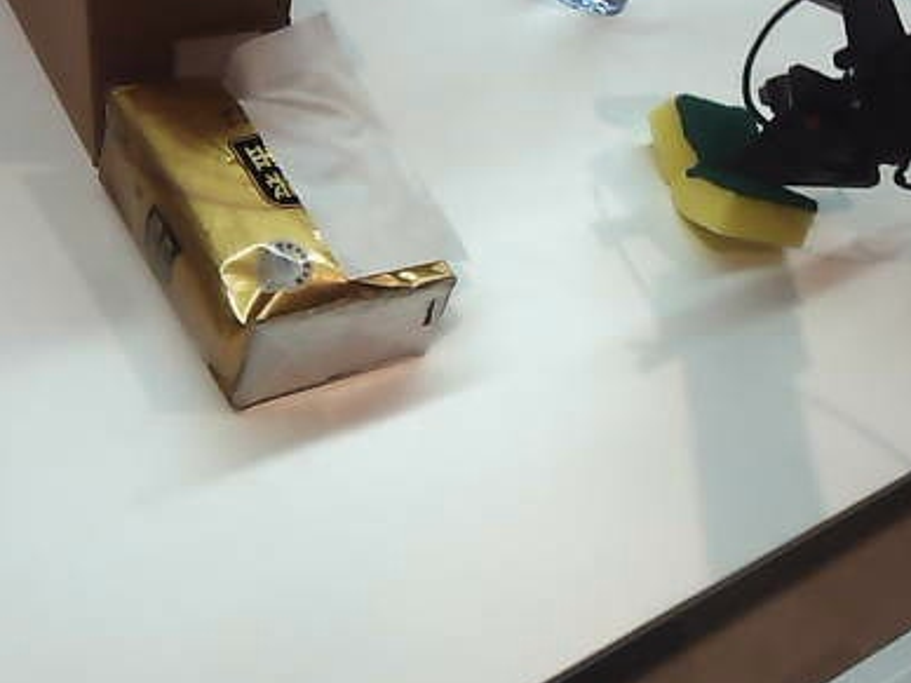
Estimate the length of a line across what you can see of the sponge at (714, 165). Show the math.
Physical size ≈ 10.3 cm
Edges: (666, 101), (775, 245)
Size in the image = √((775 − 666)² + (245 − 101)²) = 181 px
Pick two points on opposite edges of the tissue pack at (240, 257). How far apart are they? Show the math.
Physical size ≈ 15.0 cm
Edges: (102, 150), (379, 364)
Size in the image = √((379 − 102)² + (364 − 150)²) = 350 px
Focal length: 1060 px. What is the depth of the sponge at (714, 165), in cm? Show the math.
Distance = focal length × physical size ÷ size in the image = 1060 × 10.3 ÷ 181 = 60.3 cm
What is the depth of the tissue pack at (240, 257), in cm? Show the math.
Distance = focal length × physical size ÷ size in the image = 1060 × 15.0 ÷ 350 = 45.4 cm
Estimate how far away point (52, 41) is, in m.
0.485
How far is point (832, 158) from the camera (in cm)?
57.0
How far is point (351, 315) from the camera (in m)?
0.446
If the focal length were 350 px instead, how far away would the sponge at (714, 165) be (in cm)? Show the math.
Distance = focal length × physical size ÷ size in the image = 350 × 10.3 ÷ 181 = 19.9 cm
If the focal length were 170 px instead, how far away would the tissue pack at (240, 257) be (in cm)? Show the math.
Distance = focal length × physical size ÷ size in the image = 170 × 15.0 ÷ 350 = 7.3 cm
